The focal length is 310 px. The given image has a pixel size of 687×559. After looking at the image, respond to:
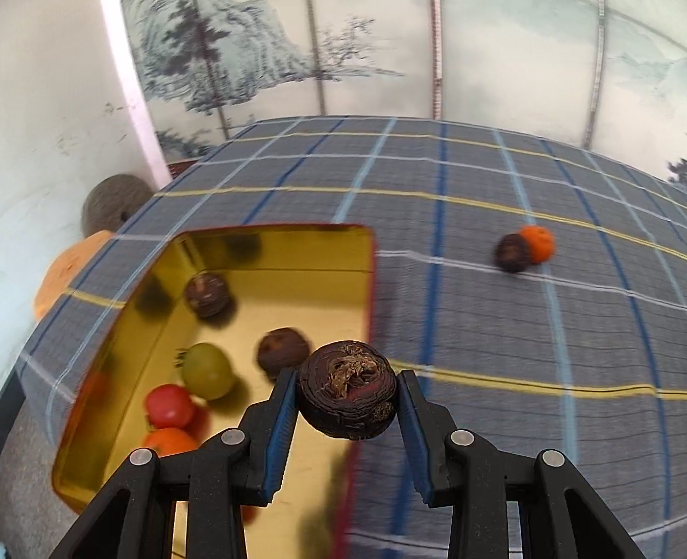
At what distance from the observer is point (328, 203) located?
13.53 inches

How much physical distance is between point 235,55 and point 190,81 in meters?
0.276

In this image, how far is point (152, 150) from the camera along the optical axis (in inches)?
55.26

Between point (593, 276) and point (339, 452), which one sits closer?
point (339, 452)

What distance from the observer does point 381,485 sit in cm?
14.1

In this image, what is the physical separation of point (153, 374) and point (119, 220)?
4.837 feet

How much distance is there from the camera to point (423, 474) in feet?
0.208

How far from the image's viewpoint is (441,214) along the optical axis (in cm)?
31.0

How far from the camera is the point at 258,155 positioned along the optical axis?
0.487 meters

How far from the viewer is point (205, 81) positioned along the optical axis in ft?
3.575

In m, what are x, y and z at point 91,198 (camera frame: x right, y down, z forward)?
(-1.180, -0.399, 1.088)

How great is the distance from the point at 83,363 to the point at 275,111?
3.976 ft

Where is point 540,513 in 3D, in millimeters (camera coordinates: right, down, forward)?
(44, 51, 44)

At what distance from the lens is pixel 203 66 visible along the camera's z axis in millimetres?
1037

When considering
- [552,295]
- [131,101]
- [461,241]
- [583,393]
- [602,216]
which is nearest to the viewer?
[583,393]

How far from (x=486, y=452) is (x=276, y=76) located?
132.3 cm

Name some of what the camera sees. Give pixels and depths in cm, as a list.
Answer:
- gold-lined red tin (294, 251): 24.1 cm
- red fruit (170, 405): 15.7 cm
- green fruit (208, 371): 17.0 cm
- dark purple-brown fruit (347, 389): 9.8 cm

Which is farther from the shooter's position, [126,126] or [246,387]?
[126,126]
